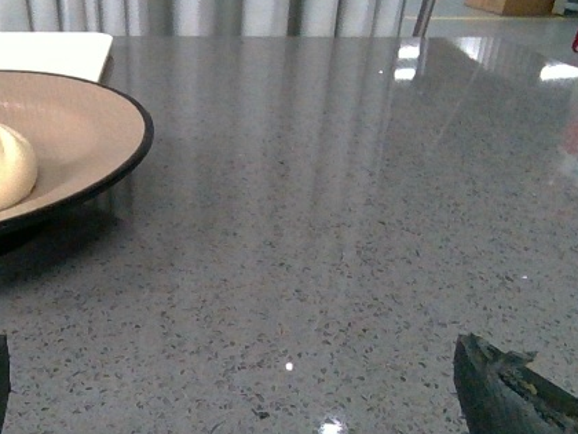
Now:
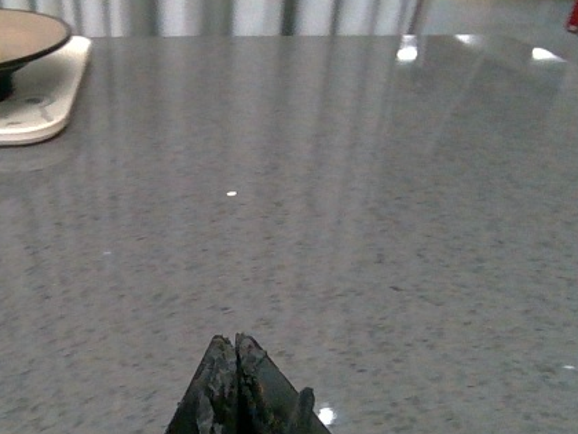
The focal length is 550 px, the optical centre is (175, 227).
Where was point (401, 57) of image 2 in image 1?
[401, 56]
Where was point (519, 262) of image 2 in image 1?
[489, 207]
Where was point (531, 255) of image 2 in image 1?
[501, 202]
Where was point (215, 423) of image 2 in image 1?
on the gripper
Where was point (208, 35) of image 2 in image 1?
[220, 34]
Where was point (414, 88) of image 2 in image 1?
[409, 80]
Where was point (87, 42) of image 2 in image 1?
[108, 38]
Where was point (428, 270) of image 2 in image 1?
[409, 211]
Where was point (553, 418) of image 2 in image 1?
[504, 309]
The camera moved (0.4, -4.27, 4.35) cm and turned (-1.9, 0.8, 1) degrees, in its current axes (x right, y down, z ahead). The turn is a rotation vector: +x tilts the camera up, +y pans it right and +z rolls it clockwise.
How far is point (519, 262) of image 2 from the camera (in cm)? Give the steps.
Match in image 1: (489, 207)
Lens distortion: small
With the camera's turn undone = (489, 207) rotated by (1.9, -0.8, -1) degrees = (479, 184)
Shift in y = 184 - 262 = -78 px
Pixels from centre = 184 - 227 = -43 px
Depth = (focal length * move down - pixels from centre * move ahead) / shift = (550 * (-4.27) - (-43) * 4.35) / (-78) = (-2348.5 - (-187.05)) / (-78) = -2161.45 / (-78) = 27.7 cm
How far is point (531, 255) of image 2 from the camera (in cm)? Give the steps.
Match in image 1: (501, 202)
Lens distortion: small
With the camera's turn undone = (501, 202) rotated by (1.9, -0.8, -1) degrees = (491, 178)
Shift in y = 178 - 255 = -77 px
Pixels from centre = 178 - 227 = -49 px
Depth = (focal length * move down - pixels from centre * move ahead) / shift = (550 * (-4.27) - (-49) * 4.35) / (-77) = (-2348.5 - (-213.15)) / (-77) = -2135.35 / (-77) = 27.7 cm
